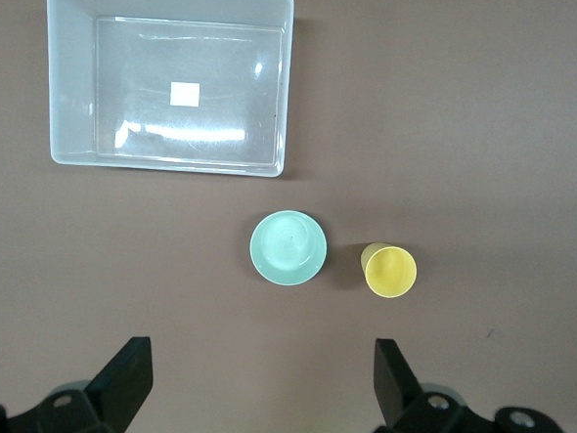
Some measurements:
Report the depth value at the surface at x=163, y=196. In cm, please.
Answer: Around 62.2cm.
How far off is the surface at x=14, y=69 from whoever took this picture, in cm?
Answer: Somewhere near 59.2cm.
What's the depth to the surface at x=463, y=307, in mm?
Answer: 653mm from the camera.
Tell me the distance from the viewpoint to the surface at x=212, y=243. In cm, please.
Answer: Somewhere near 63.4cm.
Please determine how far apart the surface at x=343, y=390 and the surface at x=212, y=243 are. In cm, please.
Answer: Around 35.0cm, point to point.
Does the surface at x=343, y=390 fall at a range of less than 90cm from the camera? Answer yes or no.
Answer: Yes.
